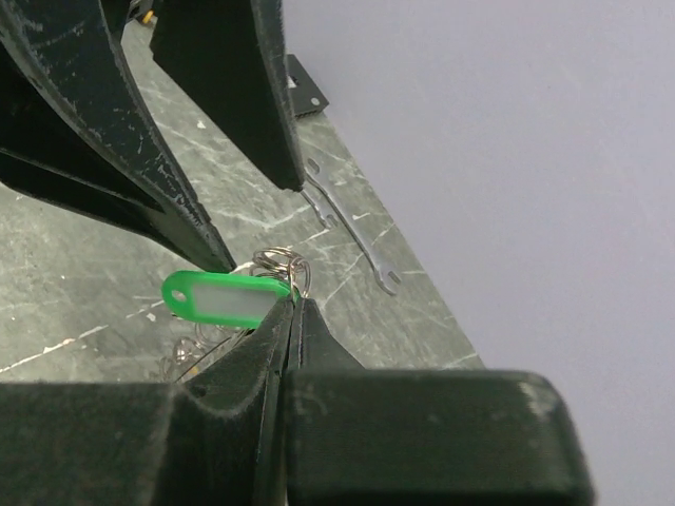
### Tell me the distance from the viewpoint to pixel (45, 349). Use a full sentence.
The z-distance from the camera to pixel (45, 349) is 0.318 metres.

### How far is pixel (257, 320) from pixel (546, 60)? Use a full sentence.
Taking depth into account, pixel (257, 320) and pixel (546, 60) are 0.575 metres apart.

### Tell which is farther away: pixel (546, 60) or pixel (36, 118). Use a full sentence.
Of pixel (546, 60) and pixel (36, 118), the camera is farther from pixel (546, 60).

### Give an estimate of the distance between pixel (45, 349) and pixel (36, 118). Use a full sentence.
Between pixel (45, 349) and pixel (36, 118), the distance is 0.258 metres.

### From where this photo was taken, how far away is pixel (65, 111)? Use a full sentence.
The camera sees pixel (65, 111) at a depth of 0.093 metres.

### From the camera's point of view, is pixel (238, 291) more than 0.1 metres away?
yes

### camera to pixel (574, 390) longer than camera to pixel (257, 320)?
yes

